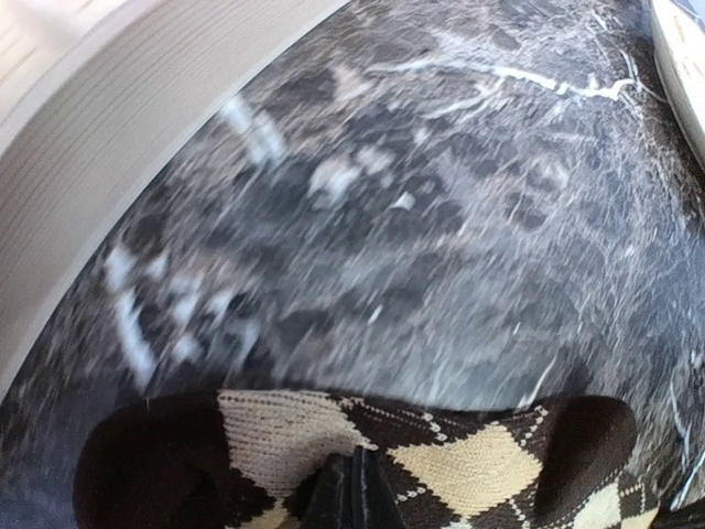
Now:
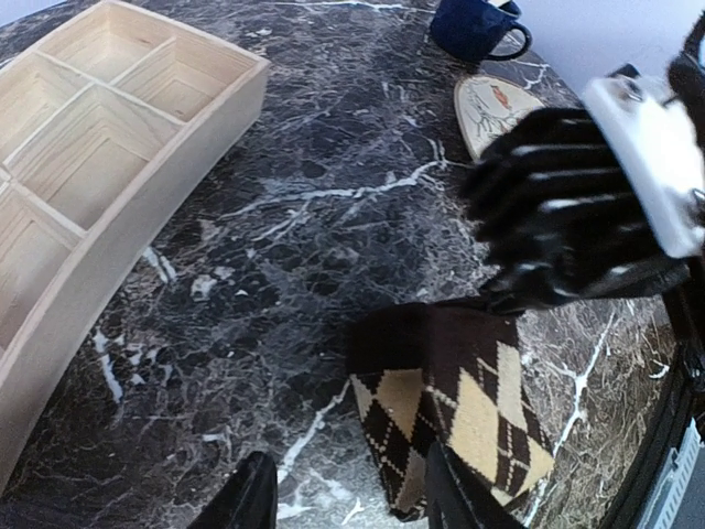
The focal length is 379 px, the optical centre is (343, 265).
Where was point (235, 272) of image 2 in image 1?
[391, 165]
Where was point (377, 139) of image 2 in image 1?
[571, 29]
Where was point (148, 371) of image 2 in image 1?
[208, 337]
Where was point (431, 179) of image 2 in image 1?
[630, 100]
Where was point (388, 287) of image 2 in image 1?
[598, 235]
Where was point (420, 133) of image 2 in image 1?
[612, 40]
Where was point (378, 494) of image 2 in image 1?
out of view
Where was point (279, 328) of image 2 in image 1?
[459, 279]
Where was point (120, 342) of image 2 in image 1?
[158, 271]
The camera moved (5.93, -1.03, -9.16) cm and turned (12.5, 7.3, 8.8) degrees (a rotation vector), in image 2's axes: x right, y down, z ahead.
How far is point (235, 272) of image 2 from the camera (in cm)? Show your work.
Same point in image 1: (391, 165)
Lens distortion: small
Corrected for the turn = (391, 165) rotated by (-12.5, -7.3, -8.8) degrees = (333, 248)
Disparity in x = 333 - 235 = 98 px
Pixels from centre = 333 - 343 = -10 px
Depth = (focal length × move right - pixels from centre × move ahead) / disparity = (379 × 5.93 - (-10) × (-9.16)) / 98 = (2247.47 - 91.6) / 98 = 2155.87 / 98 = 22.0 cm
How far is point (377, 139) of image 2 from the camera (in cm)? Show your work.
Same point in image 1: (571, 29)
Lens distortion: too large to triangulate
Depth ≈ 28.8 cm
